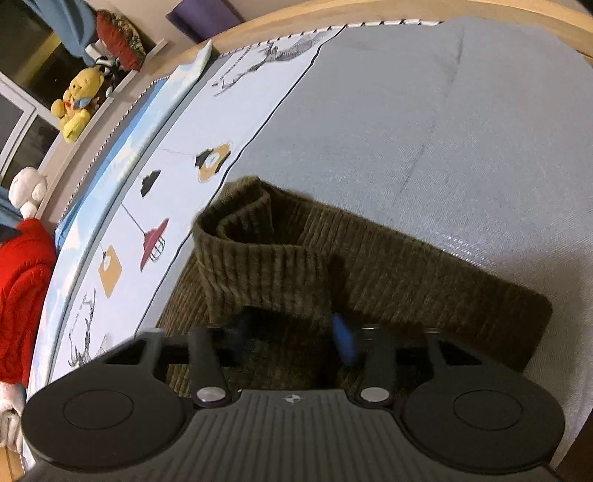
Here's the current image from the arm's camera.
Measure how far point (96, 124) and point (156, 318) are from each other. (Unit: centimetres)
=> 116.0cm.
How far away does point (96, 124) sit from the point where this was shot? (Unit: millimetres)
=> 916mm.
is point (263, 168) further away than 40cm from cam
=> No.
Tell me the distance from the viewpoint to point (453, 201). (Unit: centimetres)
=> 15.9cm.
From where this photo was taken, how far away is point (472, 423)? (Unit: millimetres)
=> 42mm.
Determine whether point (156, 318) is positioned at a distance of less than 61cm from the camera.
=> Yes.
